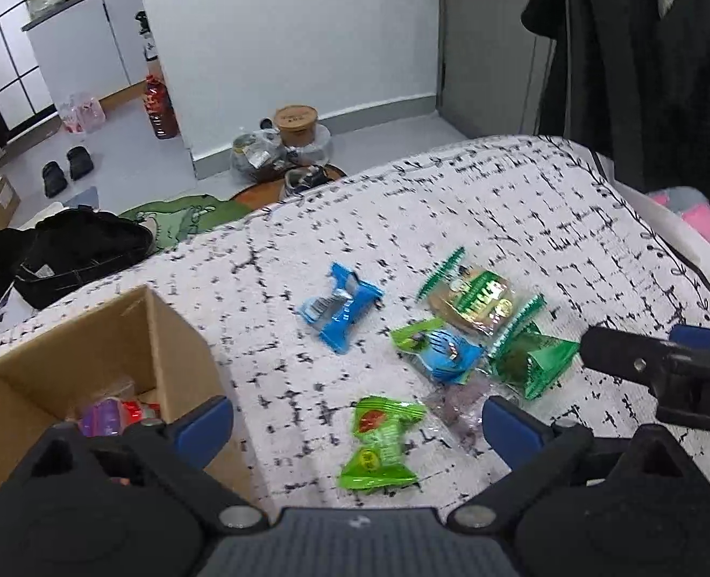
closer to camera (point column 111, row 154 vs the cardboard box located at column 93, row 354): cardboard box located at column 93, row 354
farther one between point column 551, row 321 and the patterned cloth located at column 470, row 202: patterned cloth located at column 470, row 202
the green-edged wrapper located at column 474, row 297 camera depth (centimeters): 27.6
estimated 3D distance, the blue-and-green packet located at column 440, row 348 to the green-edged wrapper located at column 474, row 297 (centimeters): 5.2
depth reading for the dark green packet located at column 533, row 362 (centimeters): 22.5
the light green packet located at column 380, row 443 distance to camera (centimeters): 21.4
